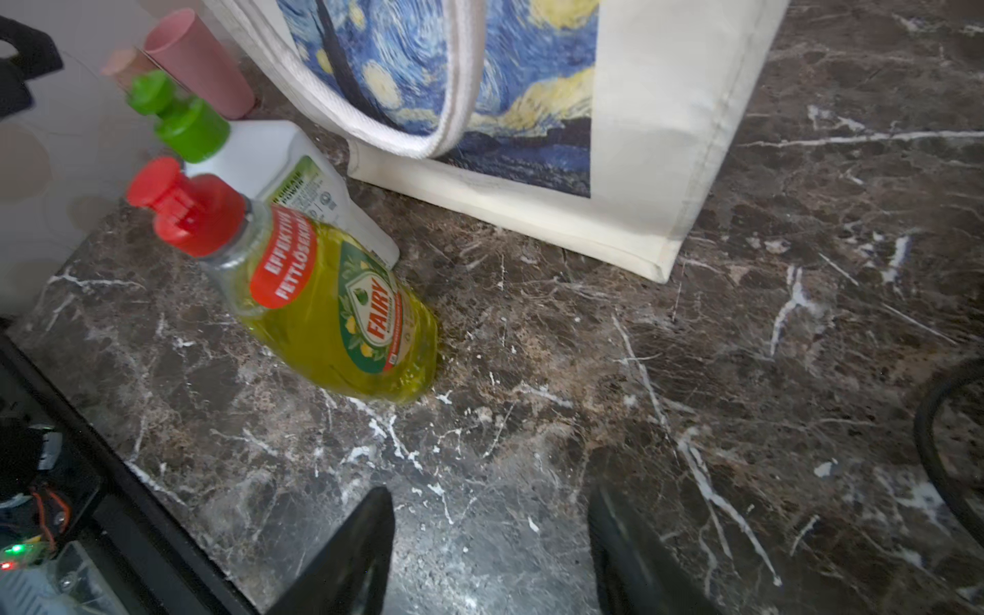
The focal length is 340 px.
the marble sideways distance from gripper: Right by 16.0 centimetres.
offset from gripper axis to the white bottle located at [261, 155]: Left by 14.0 centimetres; up by 7.1 centimetres.
fingertip approach distance the marble: 12.5 centimetres.
fingertip approach distance the white bottle located at [261, 155]: 16.0 centimetres.
